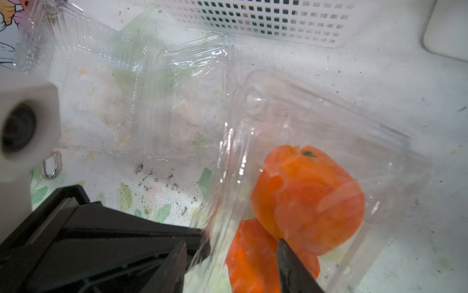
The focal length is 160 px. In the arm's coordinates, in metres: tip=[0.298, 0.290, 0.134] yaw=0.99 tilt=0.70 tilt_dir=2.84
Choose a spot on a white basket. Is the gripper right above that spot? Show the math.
White basket: at (324, 23)
Going straight down, the gripper lands at: (252, 214)
Offset right in the picture: about 0.095 m
Offset up in the picture: about 0.214 m
Picture right, in the arm's axes = (cos(yaw), sin(yaw)) = (cos(0.99), sin(0.99)) = (0.549, 0.836)
Picture up, in the arm's axes = (-sin(yaw), cos(yaw)) = (-0.836, 0.549)
Move = offset right * picture right + offset up * picture up = 0.095 * (0.549, 0.836) + 0.214 * (-0.836, 0.549) = (-0.127, 0.197) m
Target = tip + move = (0.298, 0.290) + (-0.127, 0.197) = (0.171, 0.487) m
Length of the move = sqrt((-0.127)^2 + 0.197^2) = 0.234 m
Lined up (within 0.02 m)? 0.234 >= 0.02, so no
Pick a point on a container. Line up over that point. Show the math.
Container: at (381, 169)
Going straight down, the gripper lands at: (252, 214)
Offset right in the picture: about 0.155 m
Offset up in the picture: about 0.054 m
Picture right, in the arm's axes = (cos(yaw), sin(yaw)) = (cos(0.99), sin(0.99)) = (0.549, 0.836)
Picture up, in the arm's axes = (-sin(yaw), cos(yaw)) = (-0.836, 0.549)
Move = offset right * picture right + offset up * picture up = 0.155 * (0.549, 0.836) + 0.054 * (-0.836, 0.549) = (0.040, 0.159) m
Target = tip + move = (0.298, 0.290) + (0.040, 0.159) = (0.338, 0.449) m
Length of the move = sqrt(0.040^2 + 0.159^2) = 0.164 m
Already lined up (within 0.02 m)? 0.164 >= 0.02, so no
